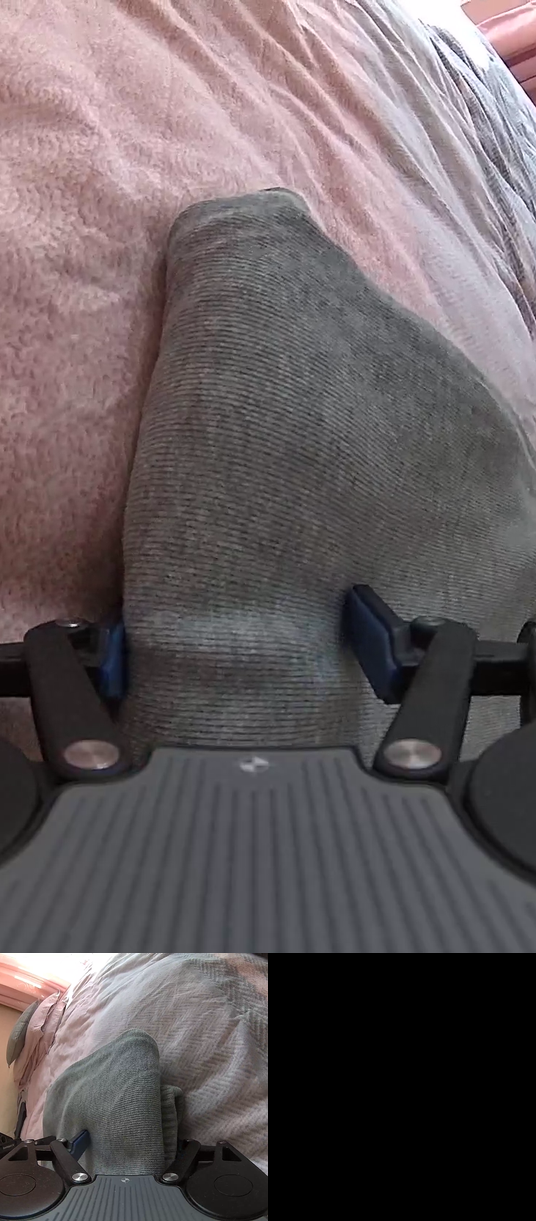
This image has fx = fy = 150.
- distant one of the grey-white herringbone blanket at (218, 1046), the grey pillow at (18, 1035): The grey pillow
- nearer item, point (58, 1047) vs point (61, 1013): Point (58, 1047)
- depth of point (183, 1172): 2.3 inches
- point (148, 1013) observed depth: 7.6 inches
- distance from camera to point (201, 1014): 5.6 inches
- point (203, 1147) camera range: 3.2 inches
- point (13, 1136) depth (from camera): 36.9 inches
